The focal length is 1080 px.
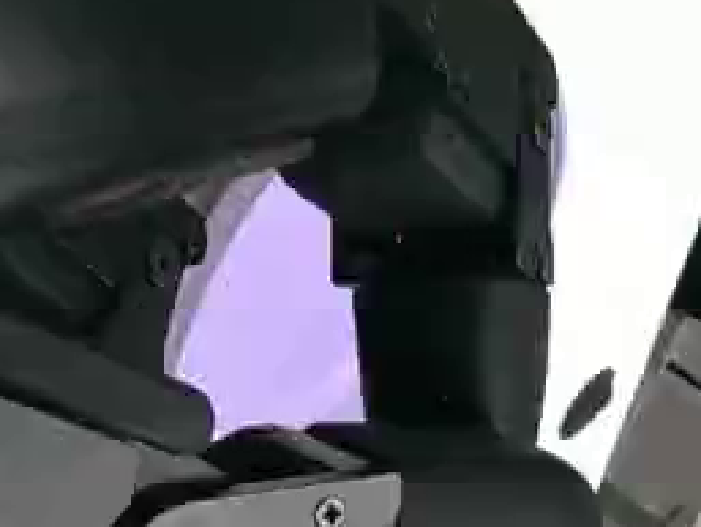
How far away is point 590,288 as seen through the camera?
0.598 meters

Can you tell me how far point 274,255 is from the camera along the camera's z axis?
33.5 centimetres

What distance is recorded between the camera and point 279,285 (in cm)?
34.7

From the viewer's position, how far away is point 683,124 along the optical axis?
572 millimetres

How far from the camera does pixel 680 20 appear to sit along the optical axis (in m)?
0.500

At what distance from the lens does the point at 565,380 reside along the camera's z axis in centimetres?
64.8

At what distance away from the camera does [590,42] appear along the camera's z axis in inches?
17.57

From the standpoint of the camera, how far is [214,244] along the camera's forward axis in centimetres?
30.2
